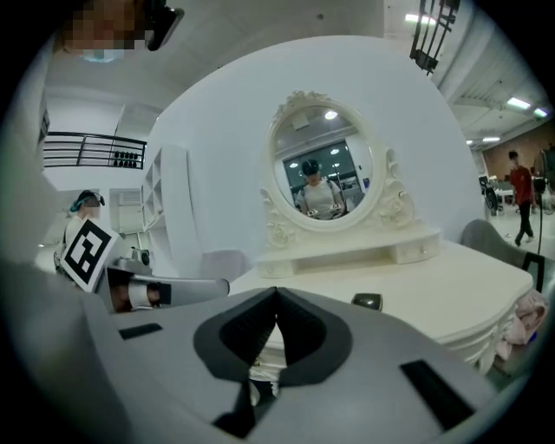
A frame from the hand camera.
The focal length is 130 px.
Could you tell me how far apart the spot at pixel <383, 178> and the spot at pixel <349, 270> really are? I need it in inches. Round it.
15
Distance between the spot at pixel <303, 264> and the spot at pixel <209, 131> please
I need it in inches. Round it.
47
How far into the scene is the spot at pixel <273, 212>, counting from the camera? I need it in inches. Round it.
25
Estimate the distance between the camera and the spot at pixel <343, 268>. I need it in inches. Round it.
18
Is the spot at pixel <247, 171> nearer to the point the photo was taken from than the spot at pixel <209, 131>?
Yes
